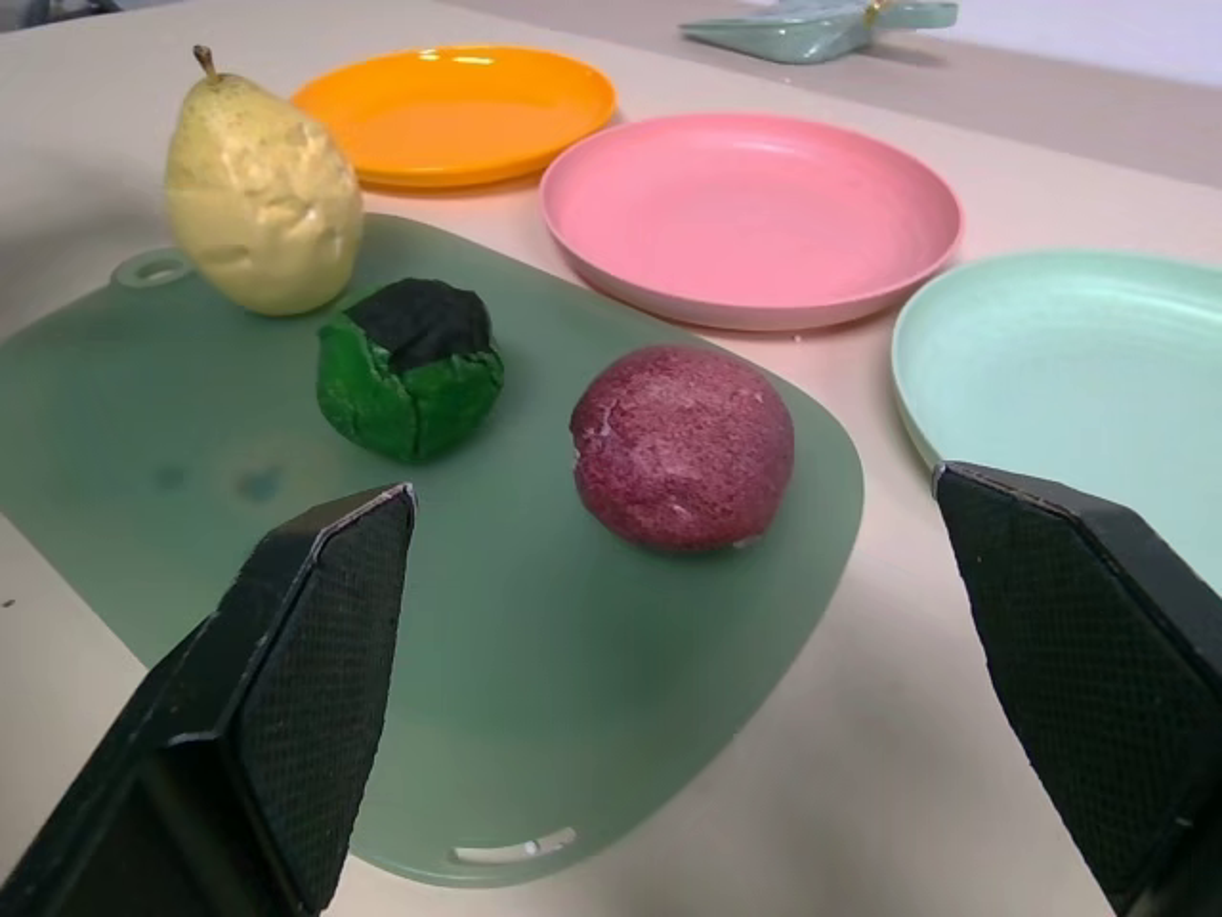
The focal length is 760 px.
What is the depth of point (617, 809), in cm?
17.1
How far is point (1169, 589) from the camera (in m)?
0.07
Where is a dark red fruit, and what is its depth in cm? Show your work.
Position in the image: (680, 430)
Edges: (575, 448), (793, 448)
Span in pixels = 793 − 575 = 218 px
Actual span ≈ 5.8 cm
Depth = focal length × actual span ÷ span in pixels = 760 × 5.8 ÷ 218 = 20.2 cm
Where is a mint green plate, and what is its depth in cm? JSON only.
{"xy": [1066, 367], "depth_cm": 28.2}
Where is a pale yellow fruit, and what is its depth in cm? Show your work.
Position in the image: (260, 186)
Edges: (203, 271), (305, 115)
Span in pixels = √((305 − 203)² + (271 − 115)²) = 186 px
Actual span ≈ 6.9 cm
Depth = focal length × actual span ÷ span in pixels = 760 × 6.9 ÷ 186 = 28.2 cm
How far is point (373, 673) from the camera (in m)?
0.08
